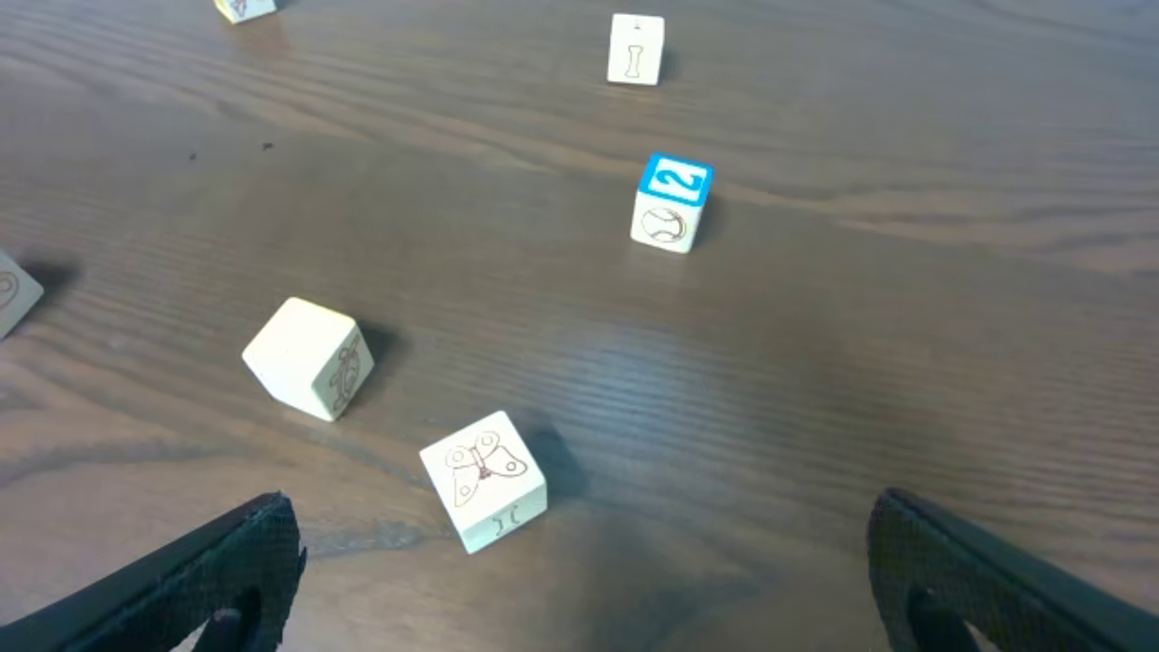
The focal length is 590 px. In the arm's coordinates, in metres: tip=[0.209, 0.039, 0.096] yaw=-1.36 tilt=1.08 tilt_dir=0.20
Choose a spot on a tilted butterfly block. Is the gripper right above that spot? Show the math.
Tilted butterfly block: pixel (484, 479)
Where the gripper would land: (568, 648)
Gap right in the picture ≈ -0.027 m
Gap up in the picture ≈ 0.042 m
Picture right, in the arm's axes = (cos(yaw), sin(yaw)) = (cos(-1.36), sin(-1.36)) = (0.209, -0.978)
Picture up, in the arm's axes = (-sin(yaw), cos(yaw)) = (0.978, 0.209)
Move = gap right × picture right + gap up × picture up = -0.027 × (0.209, -0.978) + 0.042 × (0.978, 0.209) = (0.035, 0.035) m
New position = tip + move = (0.209, 0.039) + (0.035, 0.035) = (0.244, 0.074) m
Length of the move = √(0.035² + 0.035²) = 0.049 m
Lined up (within 0.02 m)? 0.049 ≥ 0.02, so no
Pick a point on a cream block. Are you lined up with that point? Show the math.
Cream block: pixel (310, 355)
Where the gripper would land: (568, 648)
Gap right in the picture ≈ -0.090 m
Gap up in the picture ≈ 0.083 m
Picture right, in the arm's axes = (cos(yaw), sin(yaw)) = (cos(-1.36), sin(-1.36)) = (0.209, -0.978)
Picture up, in the arm's axes = (-sin(yaw), cos(yaw)) = (0.978, 0.209)
Move = gap right × picture right + gap up × picture up = -0.090 × (0.209, -0.978) + 0.083 × (0.978, 0.209) = (0.062, 0.105) m
New position = tip + move = (0.209, 0.039) + (0.062, 0.105) = (0.271, 0.144) m
Length of the move = √(0.062² + 0.105²) = 0.122 m
Lined up (within 0.02 m)? 0.122 ≥ 0.02, so no
